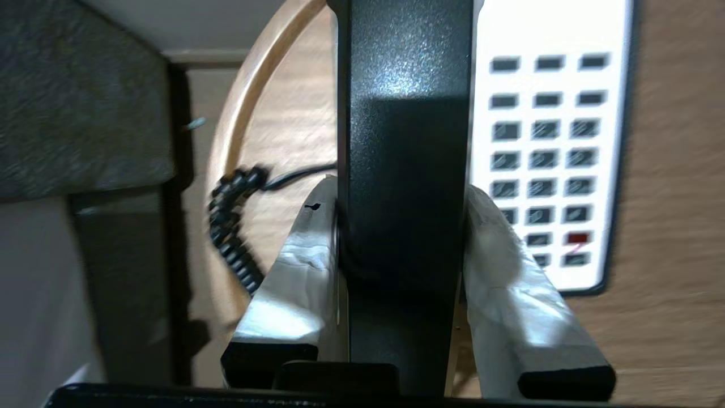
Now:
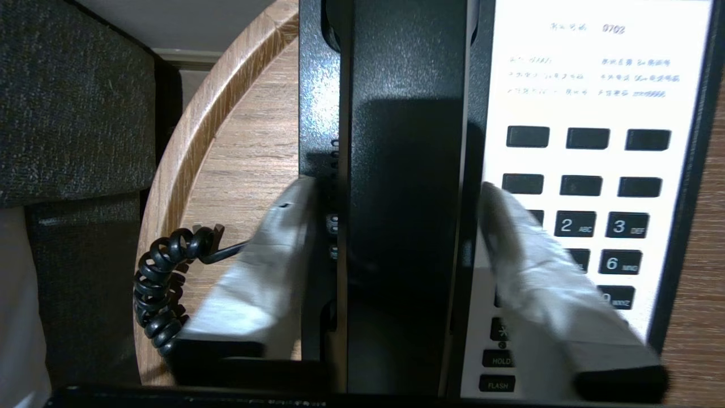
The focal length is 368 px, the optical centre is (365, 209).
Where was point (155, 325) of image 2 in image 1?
[225, 248]
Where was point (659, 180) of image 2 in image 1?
[607, 89]
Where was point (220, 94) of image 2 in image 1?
[265, 58]
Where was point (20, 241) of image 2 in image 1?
[66, 227]
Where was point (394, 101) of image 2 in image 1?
moved
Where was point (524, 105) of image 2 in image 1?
[503, 40]
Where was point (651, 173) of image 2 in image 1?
[601, 84]
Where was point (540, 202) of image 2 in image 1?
[520, 112]
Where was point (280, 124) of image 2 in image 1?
[314, 79]
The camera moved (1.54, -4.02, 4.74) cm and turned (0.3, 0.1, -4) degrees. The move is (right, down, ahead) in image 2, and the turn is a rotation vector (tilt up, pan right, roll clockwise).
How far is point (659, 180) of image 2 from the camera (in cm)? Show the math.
Same point in image 1: (607, 89)
Lens distortion: small
With the camera's turn undone = (607, 89) rotated by (-0.3, -0.1, 4) degrees = (613, 108)
Shift in y = 108 − 180 = -72 px
Pixels from centre = 108 − 209 = -101 px
Depth = (focal length × move down − pixels from centre × move ahead) / shift = (368 × (-4.02) − (-101) × 4.74) / (-72) = (-1479.36 − (-478.74)) / (-72) = -1000.62 / (-72) = 13.9 cm
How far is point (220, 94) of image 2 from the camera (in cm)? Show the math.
Same point in image 1: (265, 58)
Lens distortion: small
With the camera's turn undone = (265, 58) rotated by (-0.3, -0.1, 4) degrees = (275, 54)
Shift in x = 275 − 220 = 55 px
Pixels from centre = 275 − 365 = -90 px
Depth = (focal length × move right − pixels from centre × move ahead) / shift = (368 × 1.54 − (-90) × 4.74) / 55 = (566.72 − (-426.6)) / 55 = 993.32 / 55 = 18.1 cm
